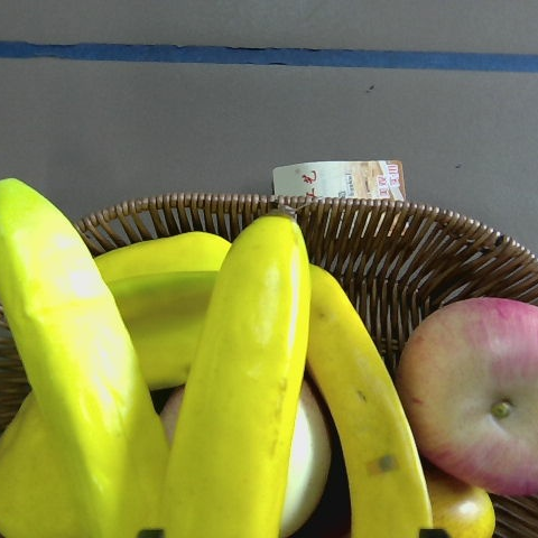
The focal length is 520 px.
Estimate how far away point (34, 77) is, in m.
0.30
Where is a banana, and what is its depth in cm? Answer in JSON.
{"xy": [387, 481], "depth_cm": 19.4}
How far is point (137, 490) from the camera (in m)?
0.18
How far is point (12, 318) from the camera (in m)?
0.18
